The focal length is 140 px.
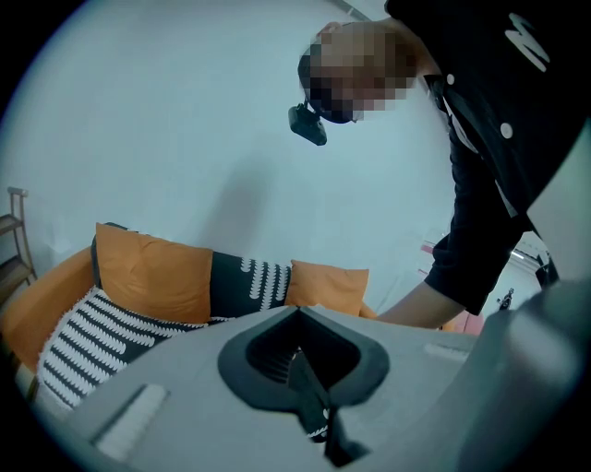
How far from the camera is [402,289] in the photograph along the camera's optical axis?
111.9cm

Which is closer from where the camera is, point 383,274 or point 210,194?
point 210,194

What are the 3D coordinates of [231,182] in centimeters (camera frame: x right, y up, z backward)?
(-27.7, 23.3, -53.5)

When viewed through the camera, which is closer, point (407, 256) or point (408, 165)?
point (408, 165)

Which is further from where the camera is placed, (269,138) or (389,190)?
(389,190)

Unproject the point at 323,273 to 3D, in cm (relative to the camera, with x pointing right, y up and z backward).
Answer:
(13.0, -17.8, -66.1)

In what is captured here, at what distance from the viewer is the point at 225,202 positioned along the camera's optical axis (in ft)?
1.819

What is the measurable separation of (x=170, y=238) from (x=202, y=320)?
39.5 cm

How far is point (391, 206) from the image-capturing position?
36.08 inches

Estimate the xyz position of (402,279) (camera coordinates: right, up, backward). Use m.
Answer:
(1.024, -0.419, -1.139)

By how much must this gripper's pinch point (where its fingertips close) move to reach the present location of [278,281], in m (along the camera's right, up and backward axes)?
(-0.101, -0.172, -0.569)

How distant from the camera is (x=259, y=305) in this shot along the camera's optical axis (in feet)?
2.123

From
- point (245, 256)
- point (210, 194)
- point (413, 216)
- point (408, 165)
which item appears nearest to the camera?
point (210, 194)

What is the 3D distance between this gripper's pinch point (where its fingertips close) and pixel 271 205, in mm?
569

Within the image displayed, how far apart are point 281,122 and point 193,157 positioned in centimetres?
40.0

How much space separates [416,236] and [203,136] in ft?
5.882

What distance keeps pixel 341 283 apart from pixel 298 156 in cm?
66.1

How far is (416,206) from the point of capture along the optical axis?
3.438 feet

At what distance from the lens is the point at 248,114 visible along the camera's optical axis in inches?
17.94

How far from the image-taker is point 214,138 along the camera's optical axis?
0.448 m

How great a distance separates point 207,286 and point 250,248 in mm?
263

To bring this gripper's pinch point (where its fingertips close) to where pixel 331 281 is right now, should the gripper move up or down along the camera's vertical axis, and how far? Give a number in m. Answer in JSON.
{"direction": "down", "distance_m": 0.169}

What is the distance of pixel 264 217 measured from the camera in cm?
63.5

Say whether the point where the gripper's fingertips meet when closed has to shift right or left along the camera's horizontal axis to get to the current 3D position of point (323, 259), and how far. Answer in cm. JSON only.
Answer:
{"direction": "right", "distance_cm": 15.4}

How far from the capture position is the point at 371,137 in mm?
676

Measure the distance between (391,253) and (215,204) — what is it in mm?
1325

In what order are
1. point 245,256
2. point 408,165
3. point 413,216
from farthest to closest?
1. point 413,216
2. point 408,165
3. point 245,256
